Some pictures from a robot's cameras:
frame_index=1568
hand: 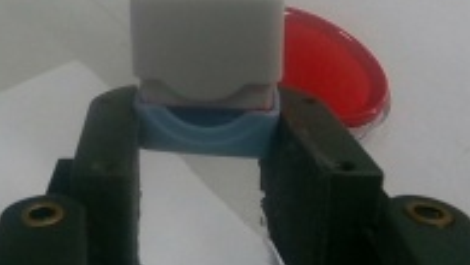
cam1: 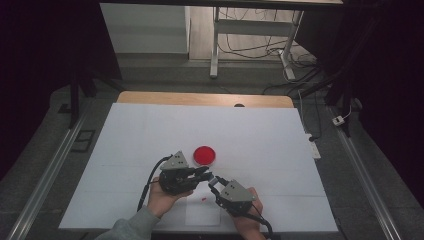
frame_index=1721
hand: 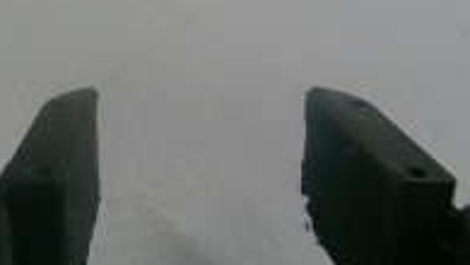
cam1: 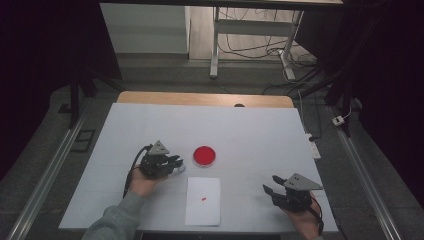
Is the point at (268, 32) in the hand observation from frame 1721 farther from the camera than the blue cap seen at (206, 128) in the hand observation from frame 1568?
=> Yes
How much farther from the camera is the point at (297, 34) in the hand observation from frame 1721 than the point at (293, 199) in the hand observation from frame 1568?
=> 10.9 cm
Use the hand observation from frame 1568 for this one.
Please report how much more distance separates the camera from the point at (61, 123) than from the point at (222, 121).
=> 8.4 cm
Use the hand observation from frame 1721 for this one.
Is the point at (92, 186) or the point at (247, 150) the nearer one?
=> The point at (92, 186)
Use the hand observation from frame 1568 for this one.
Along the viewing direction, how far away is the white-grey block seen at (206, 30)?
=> 7.9 cm
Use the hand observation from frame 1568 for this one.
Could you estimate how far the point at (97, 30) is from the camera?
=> 21.6 cm
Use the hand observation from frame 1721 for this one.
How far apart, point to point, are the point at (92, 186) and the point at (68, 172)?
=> 1.9 cm
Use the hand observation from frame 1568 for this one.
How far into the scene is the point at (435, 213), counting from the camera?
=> 7.5 cm
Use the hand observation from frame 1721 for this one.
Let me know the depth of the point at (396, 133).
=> 8.6 cm
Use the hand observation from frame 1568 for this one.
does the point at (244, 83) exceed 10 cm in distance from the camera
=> No
